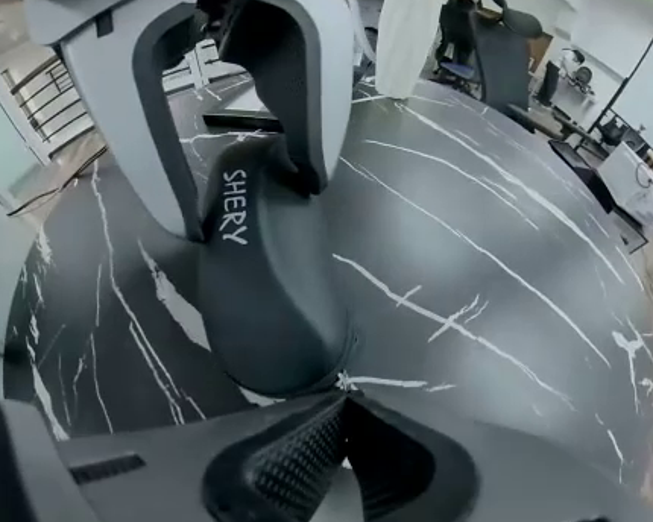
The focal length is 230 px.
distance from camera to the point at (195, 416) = 10 centimetres
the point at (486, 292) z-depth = 14 centimetres
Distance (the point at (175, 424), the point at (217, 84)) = 46 centimetres
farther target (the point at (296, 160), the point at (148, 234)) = The point at (148, 234)
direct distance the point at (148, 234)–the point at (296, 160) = 14 centimetres
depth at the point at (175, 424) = 10 centimetres
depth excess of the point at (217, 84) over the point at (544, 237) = 15 centimetres
